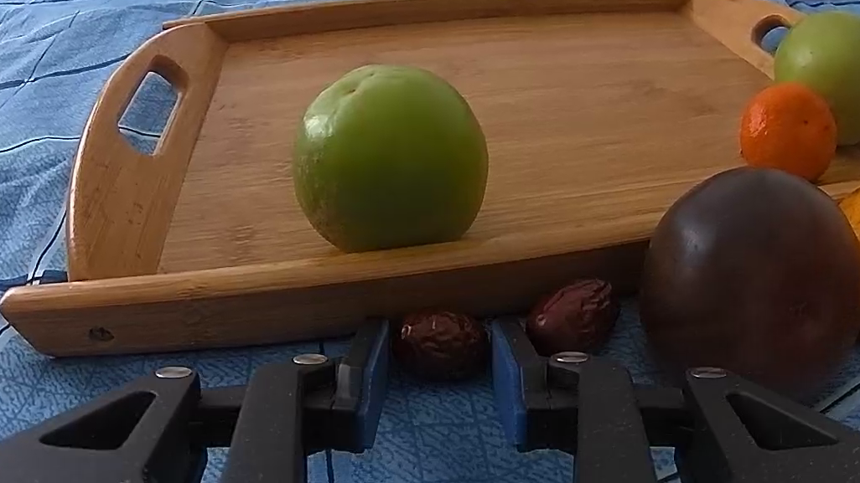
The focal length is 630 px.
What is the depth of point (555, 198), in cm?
22.0
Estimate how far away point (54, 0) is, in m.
0.512
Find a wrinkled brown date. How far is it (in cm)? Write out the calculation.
Position in the image: (442, 344)
Opposite edges: (440, 311), (440, 382)
Apparent size = 382 - 311 = 71 px
Physical size: about 1.9 cm
Depth = focal length * physical size / apparent size = 630 * 1.9 / 71 = 16.9 cm
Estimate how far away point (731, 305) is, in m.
0.129
